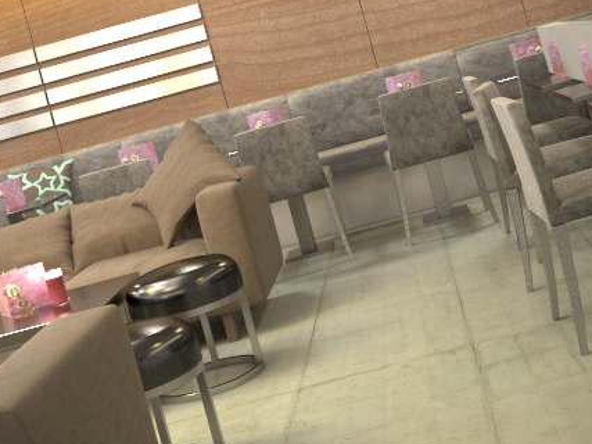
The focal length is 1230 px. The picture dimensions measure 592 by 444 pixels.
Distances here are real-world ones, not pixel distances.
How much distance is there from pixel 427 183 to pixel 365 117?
1.93 feet

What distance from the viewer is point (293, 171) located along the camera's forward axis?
20.2ft

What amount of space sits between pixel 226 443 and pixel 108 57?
4271 millimetres

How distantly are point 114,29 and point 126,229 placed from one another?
2.43 metres

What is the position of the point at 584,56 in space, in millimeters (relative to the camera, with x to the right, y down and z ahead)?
(1107, -630, 4629)

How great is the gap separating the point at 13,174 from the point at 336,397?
13.7ft

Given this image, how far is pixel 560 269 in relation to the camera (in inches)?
187

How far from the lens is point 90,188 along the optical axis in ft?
20.5

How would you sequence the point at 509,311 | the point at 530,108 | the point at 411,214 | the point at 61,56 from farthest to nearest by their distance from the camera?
the point at 61,56, the point at 411,214, the point at 530,108, the point at 509,311

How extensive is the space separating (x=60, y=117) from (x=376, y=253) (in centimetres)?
251

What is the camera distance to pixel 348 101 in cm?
738

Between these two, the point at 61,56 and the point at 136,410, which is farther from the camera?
the point at 61,56

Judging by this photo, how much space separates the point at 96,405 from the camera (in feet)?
8.22

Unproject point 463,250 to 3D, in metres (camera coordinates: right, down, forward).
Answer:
(0.77, 0.13, 5.66)

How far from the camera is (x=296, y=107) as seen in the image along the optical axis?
7.41 metres

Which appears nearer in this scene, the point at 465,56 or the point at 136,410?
the point at 136,410

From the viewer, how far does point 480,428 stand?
3288mm

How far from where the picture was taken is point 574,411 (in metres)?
3.20

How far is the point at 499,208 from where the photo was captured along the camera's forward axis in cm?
649

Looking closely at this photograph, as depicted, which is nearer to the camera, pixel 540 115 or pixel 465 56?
pixel 540 115

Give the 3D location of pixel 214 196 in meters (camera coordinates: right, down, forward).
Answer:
(-0.33, -0.11, 5.02)

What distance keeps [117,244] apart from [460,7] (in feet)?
9.71

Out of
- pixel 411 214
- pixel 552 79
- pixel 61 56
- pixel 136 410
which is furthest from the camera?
pixel 61 56
